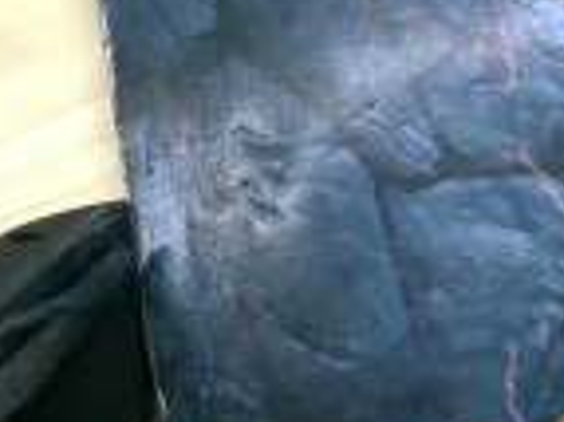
Q1. depth from camera for point (29,242)
In cm, please.
A1. That's 8.2 cm.

Q2. Need depth of point (234,246) from the camera. In cm, please.
A2. Close to 9.2 cm.

Q3. What's the depth of point (506,88) in this frame (cm)?
A3. That's 9.3 cm.

